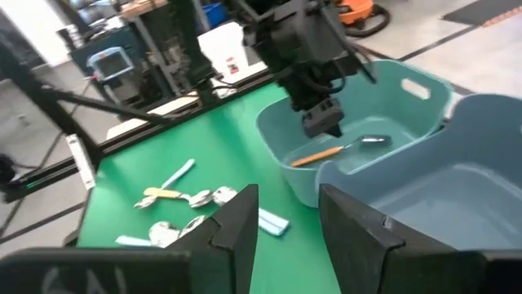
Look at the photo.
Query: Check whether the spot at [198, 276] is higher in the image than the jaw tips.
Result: No.
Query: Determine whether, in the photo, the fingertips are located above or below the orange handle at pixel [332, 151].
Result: Below.
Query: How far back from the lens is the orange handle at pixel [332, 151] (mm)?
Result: 499 mm.
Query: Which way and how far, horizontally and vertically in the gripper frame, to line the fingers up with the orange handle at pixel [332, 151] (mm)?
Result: Right by 119 mm and down by 122 mm.
